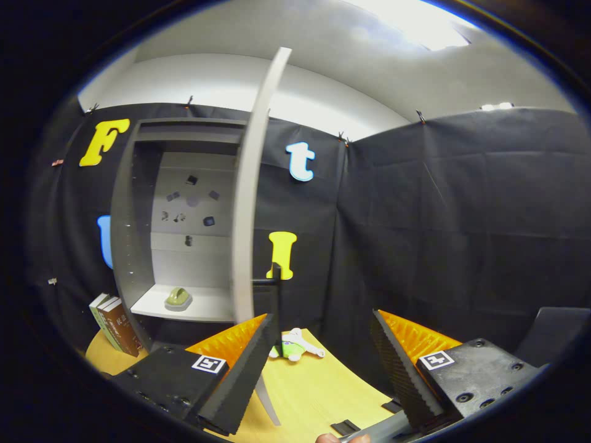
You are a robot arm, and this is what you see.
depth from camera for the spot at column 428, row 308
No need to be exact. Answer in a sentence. The spot at column 428, row 308 is at a depth of 64 centimeters.
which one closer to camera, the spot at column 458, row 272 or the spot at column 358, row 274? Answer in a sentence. Between the spot at column 458, row 272 and the spot at column 358, row 274, the one more in the foreground is the spot at column 458, row 272.
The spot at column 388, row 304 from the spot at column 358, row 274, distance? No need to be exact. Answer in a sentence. Measured in 3D, the distance from the spot at column 388, row 304 to the spot at column 358, row 274 is 28 centimeters.
